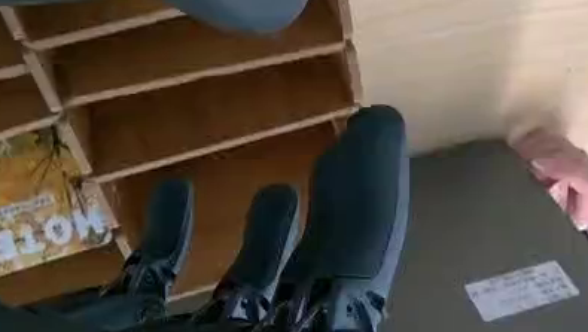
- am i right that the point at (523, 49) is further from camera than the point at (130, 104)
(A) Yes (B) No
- A
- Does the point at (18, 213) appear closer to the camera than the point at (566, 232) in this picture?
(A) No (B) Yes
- B
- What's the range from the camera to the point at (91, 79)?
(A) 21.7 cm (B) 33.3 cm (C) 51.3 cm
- A
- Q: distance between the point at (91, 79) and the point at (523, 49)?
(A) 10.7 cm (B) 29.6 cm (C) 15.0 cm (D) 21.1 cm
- B
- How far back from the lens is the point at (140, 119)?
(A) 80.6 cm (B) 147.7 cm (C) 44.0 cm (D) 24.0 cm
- D
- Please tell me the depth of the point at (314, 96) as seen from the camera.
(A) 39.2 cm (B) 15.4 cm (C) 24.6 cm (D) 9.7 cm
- C
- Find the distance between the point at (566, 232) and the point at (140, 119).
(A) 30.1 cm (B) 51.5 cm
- A
